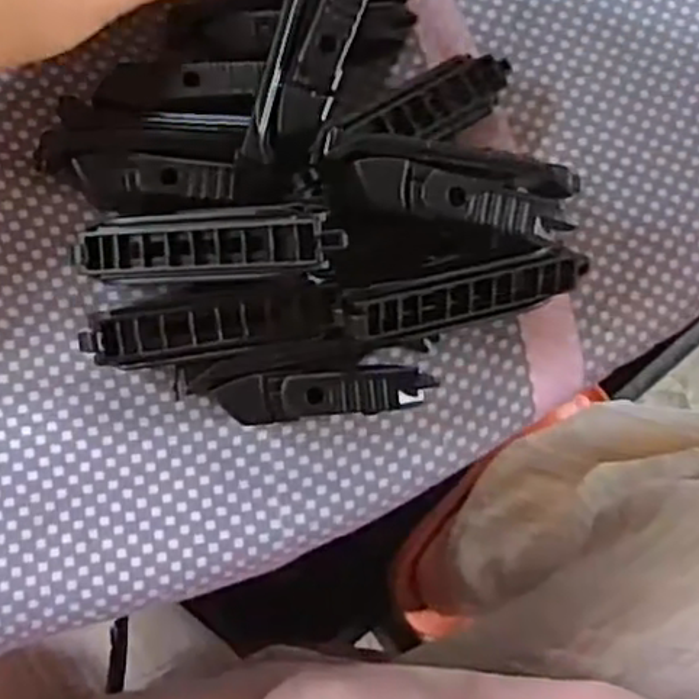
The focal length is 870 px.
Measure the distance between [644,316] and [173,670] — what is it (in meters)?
0.305

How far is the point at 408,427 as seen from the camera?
288mm

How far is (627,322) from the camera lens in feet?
0.997

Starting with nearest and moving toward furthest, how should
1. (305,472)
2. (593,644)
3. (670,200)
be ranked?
1. (305,472)
2. (670,200)
3. (593,644)

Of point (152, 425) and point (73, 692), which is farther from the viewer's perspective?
point (73, 692)

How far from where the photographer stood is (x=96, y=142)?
0.815 ft

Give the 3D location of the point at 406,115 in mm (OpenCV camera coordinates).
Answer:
(17, -72, 266)

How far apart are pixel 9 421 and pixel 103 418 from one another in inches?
1.13

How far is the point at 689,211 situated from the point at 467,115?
8.6 centimetres

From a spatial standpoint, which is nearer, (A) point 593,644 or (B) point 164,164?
(B) point 164,164

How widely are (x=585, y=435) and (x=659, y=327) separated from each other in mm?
337

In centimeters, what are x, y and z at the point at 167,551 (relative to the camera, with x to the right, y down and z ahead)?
(-5.6, 6.1, 26.9)

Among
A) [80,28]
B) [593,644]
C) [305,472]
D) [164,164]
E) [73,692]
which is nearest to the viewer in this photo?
[80,28]

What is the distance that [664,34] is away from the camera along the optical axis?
1.019 feet

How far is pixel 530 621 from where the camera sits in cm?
49.5

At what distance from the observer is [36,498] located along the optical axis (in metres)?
0.261

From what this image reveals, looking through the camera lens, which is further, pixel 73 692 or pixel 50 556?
pixel 73 692

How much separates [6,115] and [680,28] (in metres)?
0.232

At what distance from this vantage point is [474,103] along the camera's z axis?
27.9 cm

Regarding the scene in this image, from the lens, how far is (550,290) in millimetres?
278

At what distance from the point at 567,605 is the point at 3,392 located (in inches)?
12.94

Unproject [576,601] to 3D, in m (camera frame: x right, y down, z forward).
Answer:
(0.111, 0.124, 0.480)

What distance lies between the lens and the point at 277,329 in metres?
0.256
